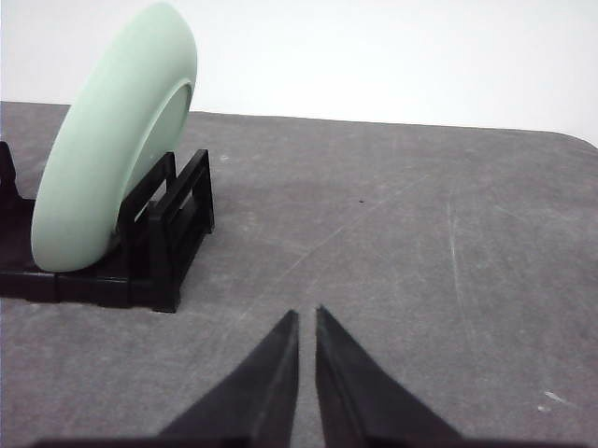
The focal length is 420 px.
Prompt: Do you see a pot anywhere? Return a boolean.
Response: false

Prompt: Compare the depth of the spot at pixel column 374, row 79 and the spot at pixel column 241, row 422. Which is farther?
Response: the spot at pixel column 374, row 79

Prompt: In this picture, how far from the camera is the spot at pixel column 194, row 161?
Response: 34.4 cm

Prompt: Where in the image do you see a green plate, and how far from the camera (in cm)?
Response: column 106, row 158, 22.6 cm

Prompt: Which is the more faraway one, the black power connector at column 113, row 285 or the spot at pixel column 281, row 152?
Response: I can't see the black power connector here.

